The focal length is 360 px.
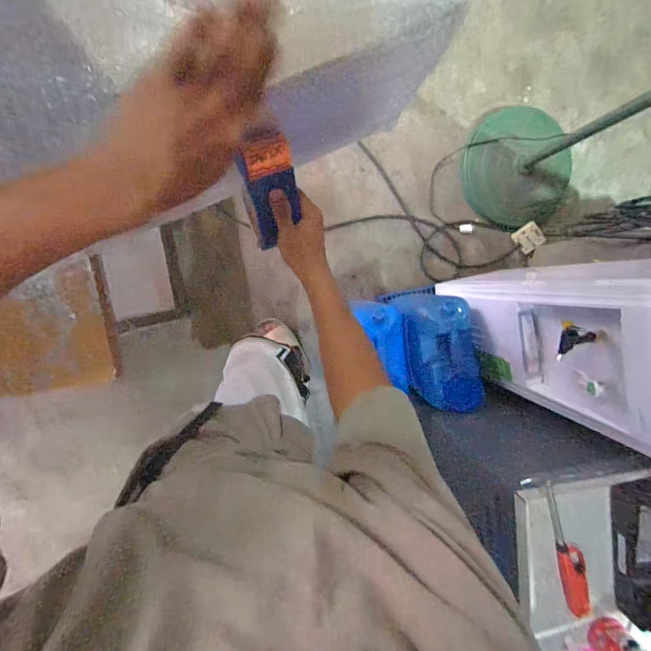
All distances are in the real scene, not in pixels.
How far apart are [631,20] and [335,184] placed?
4.575 ft

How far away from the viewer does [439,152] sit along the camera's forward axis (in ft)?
4.557

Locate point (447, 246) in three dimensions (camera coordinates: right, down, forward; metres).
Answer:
(0.489, -0.317, 1.459)

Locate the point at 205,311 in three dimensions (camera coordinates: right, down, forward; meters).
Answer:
(-0.473, -0.056, 1.435)

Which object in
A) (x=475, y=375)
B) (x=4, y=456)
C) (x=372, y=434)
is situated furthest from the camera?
(x=4, y=456)

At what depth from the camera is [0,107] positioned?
0.789 ft

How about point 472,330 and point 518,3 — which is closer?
point 472,330

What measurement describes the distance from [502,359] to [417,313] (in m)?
0.263

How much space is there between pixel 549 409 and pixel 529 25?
1.721m

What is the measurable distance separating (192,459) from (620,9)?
7.360 ft

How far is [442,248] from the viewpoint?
1.463 metres

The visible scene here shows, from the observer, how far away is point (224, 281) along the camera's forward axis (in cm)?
143.3

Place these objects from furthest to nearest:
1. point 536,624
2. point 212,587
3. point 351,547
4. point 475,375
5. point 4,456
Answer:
point 4,456 > point 475,375 > point 536,624 > point 351,547 > point 212,587

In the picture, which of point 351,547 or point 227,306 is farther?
point 227,306

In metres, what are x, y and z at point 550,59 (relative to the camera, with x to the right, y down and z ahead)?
(0.967, -1.147, 1.565)

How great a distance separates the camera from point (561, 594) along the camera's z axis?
651mm

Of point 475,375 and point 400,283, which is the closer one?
point 475,375

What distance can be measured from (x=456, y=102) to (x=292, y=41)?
57.68 inches

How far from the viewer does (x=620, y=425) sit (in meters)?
0.703

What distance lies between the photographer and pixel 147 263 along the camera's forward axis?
1.247 m

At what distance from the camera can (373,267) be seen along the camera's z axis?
4.960 ft

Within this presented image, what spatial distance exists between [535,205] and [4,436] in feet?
6.812

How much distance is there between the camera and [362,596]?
221mm
